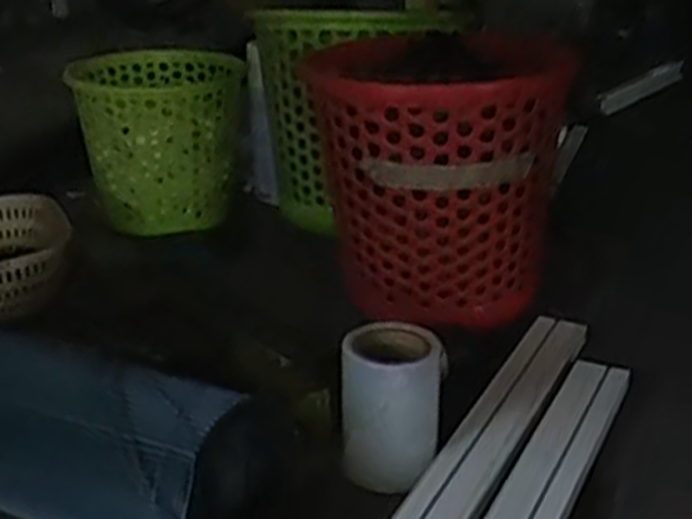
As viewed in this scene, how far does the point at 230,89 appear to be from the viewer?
4.255 feet

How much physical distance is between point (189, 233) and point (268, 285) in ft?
0.459

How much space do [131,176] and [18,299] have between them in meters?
0.282

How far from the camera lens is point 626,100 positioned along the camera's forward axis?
71.52 inches

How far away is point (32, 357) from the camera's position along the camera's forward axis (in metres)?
0.715

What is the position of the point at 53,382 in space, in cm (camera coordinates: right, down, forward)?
(-20.0, 8.4, 67.2)

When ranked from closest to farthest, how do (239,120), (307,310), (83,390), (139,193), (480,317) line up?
(83,390) → (480,317) → (307,310) → (139,193) → (239,120)

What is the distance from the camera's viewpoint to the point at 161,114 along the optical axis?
113.6 cm

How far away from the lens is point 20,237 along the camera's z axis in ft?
3.641

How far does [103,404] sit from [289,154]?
582 millimetres

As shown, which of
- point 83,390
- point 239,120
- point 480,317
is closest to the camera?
point 83,390

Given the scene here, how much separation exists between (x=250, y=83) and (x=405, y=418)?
700 millimetres

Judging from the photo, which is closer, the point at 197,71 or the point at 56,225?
the point at 56,225

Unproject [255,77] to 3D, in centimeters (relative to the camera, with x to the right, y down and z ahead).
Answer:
(-11.8, -23.9, 128.9)

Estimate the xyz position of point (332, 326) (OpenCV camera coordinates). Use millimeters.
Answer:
(-14, 69, 1011)

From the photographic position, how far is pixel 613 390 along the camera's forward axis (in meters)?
0.835

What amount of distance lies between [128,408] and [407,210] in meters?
0.353

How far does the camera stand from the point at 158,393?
2.049 feet

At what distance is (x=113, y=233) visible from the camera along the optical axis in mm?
1210

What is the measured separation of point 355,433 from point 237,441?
13.3 cm

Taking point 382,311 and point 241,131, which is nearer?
point 382,311

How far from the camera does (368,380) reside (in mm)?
710

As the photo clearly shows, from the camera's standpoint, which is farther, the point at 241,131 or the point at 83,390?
the point at 241,131
